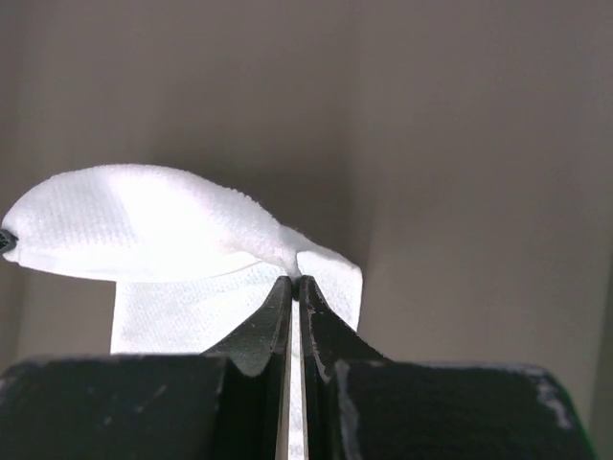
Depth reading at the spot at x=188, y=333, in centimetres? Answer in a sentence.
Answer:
I'd estimate 33.6 centimetres.
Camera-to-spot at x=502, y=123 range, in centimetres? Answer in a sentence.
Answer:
That's 28.3 centimetres.
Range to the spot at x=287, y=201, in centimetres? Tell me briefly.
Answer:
Maybe 32.4 centimetres.
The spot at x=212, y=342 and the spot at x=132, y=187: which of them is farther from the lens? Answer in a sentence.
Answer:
I'd go with the spot at x=212, y=342.
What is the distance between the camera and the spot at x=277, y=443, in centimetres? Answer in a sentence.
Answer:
It's 6.9 centimetres away.
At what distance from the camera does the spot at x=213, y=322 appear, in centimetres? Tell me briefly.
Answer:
Close to 33.0 centimetres.
